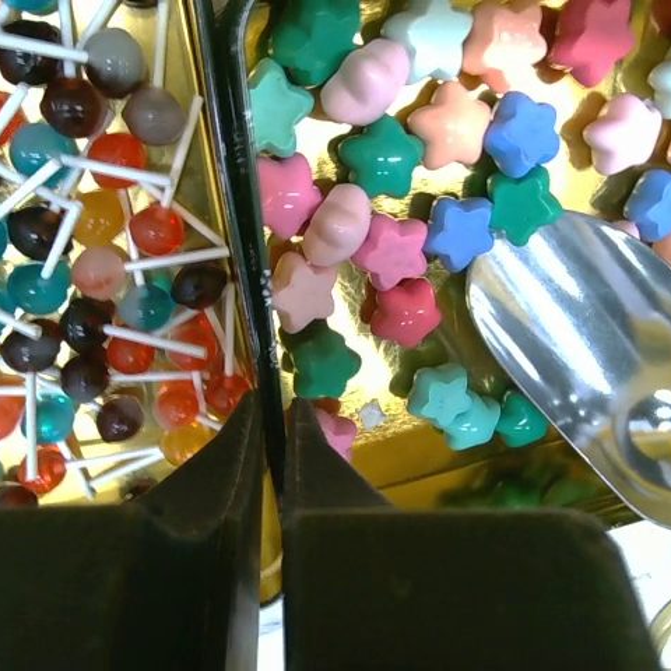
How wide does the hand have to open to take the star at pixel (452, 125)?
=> 2.1 centimeters.
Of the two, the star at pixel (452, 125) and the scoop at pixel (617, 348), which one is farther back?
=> The scoop.
